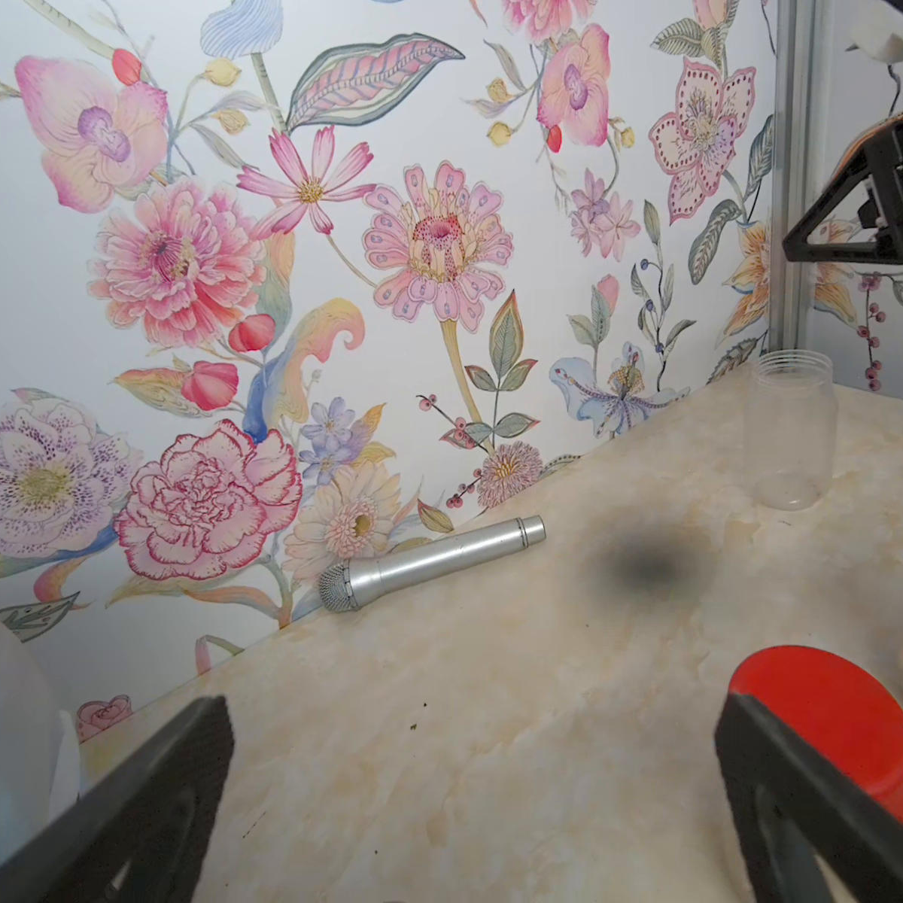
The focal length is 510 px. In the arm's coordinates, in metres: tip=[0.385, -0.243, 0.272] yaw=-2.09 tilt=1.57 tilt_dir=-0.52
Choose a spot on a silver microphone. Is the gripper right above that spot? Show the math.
Silver microphone: at (354, 581)
Where the gripper would land: below the image
Gap right in the image ≈ -0.174 m
Gap up in the image ≈ 0.321 m
Image right, in the arm's axes = (cos(yaw), sin(yaw)) = (cos(-2.09), sin(-2.09)) = (-0.496, -0.868)
Image up, in the arm's axes = (-sin(yaw), cos(yaw)) = (0.868, -0.496)
Move = gap right × image right + gap up × image up = -0.174 × (-0.496, -0.868) + 0.321 × (0.868, -0.496) = (0.365, -0.008) m
New position = tip + move = (0.385, -0.243) + (0.365, -0.008) = (0.750, -0.251) m
Distance to move = √(0.365² + (-0.008)²) = 0.365 m
Lined up (within 0.02 m)? 0.365 ≥ 0.02, so no
